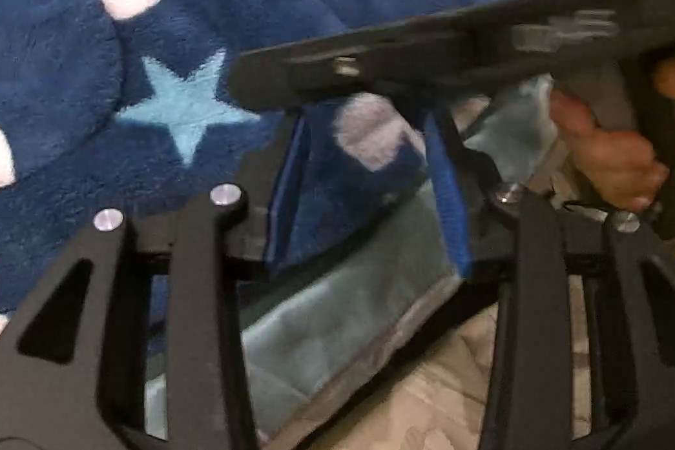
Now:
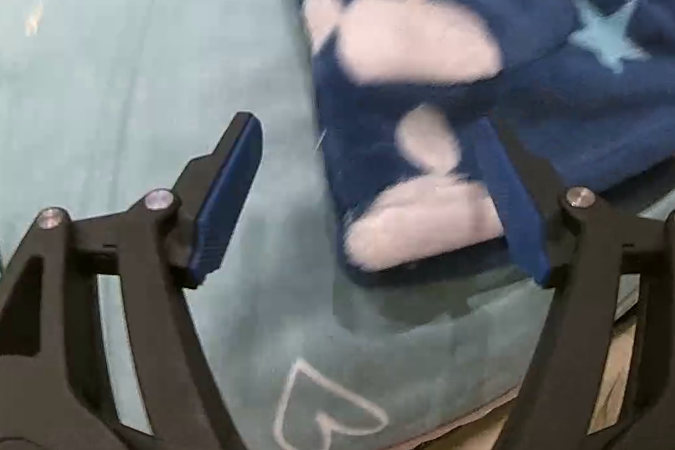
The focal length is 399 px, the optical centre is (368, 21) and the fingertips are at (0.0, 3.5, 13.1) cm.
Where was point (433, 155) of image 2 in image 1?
out of view
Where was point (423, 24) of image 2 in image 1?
out of view
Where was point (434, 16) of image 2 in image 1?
out of view
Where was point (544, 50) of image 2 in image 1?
[70, 144]
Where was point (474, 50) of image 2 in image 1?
out of view
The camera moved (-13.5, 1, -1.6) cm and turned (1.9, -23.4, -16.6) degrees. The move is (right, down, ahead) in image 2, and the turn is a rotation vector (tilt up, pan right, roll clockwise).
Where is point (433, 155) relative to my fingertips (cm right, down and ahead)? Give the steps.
Match in image 1: out of view, so can't triangulate
Depth by eye ≈ 12.1 cm
Right of the camera ≈ 2.1 cm
Down from the camera ≈ 4.3 cm
From the fingertips = (right, down, depth) − fingertips = (2.1, 4.3, 12.1) − (0.0, 3.5, 13.1) = (2.1, 0.8, -1.0) cm
If I closed now, would that point be between the fingertips? maybe
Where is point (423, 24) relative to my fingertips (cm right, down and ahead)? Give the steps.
Match in image 1: out of view, so can't triangulate
Depth by eye ≈ 15.2 cm
Right of the camera = (x − centre x) × depth / focal length = (423 − 368) × 15.2 / 399 = 2.1 cm
Down from the camera = (y − centre y) × depth / focal length = (24 − 21) × 15.2 / 399 = 0.1 cm
From the fingertips = (right, down, depth) − fingertips = (2.1, 0.1, 15.2) − (0.0, 3.5, 13.1) = (2.1, -3.4, 2.1) cm
If I closed now, would that point be between the fingertips? no
